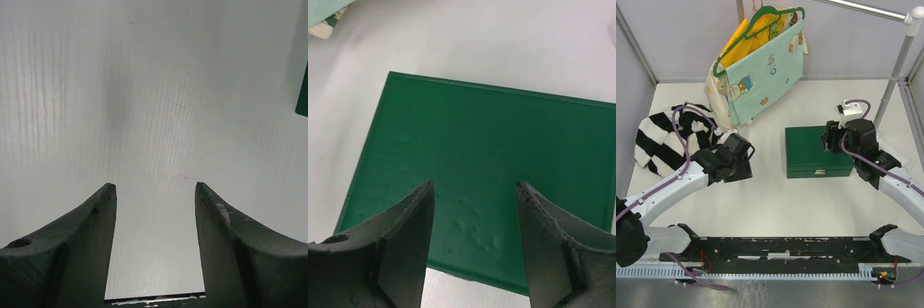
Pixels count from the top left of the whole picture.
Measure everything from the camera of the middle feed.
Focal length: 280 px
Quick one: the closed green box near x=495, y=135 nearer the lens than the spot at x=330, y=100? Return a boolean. True
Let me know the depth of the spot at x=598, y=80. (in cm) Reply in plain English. The depth of the spot at x=598, y=80 is 32.6 cm.
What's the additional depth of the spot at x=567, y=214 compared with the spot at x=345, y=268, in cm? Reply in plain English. Seen from the camera, the spot at x=567, y=214 lies further off than the spot at x=345, y=268 by about 4.5 cm.
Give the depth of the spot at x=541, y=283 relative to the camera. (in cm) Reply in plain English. Seen from the camera, the spot at x=541, y=283 lies at a depth of 8.9 cm.
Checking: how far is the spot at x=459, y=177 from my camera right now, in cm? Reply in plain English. The range from the camera to the spot at x=459, y=177 is 24.3 cm.
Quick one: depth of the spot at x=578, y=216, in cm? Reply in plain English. Seen from the camera, the spot at x=578, y=216 lies at a depth of 21.5 cm.
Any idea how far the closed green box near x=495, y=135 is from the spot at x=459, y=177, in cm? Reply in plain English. A string stretched from the closed green box near x=495, y=135 to the spot at x=459, y=177 would measure 4.9 cm.
